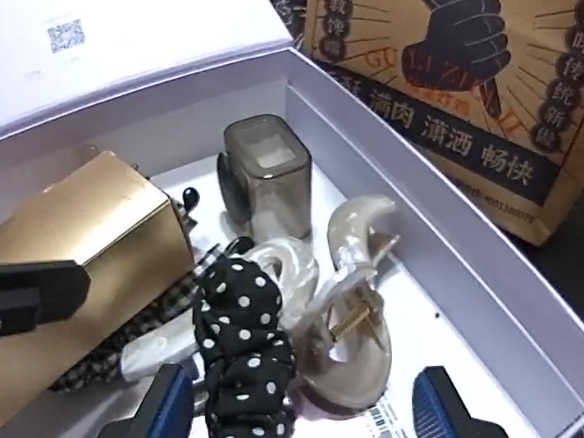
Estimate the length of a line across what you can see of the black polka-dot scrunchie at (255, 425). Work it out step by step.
Actual size ≈ 2.3 cm
Edge pixels: (207, 424), (291, 427)
Size in the image = sqrt((291 - 207)^2 + (427 - 424)^2) = 84 px
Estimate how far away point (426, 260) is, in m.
0.206
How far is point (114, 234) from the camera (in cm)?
15.2
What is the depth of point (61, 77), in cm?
21.4
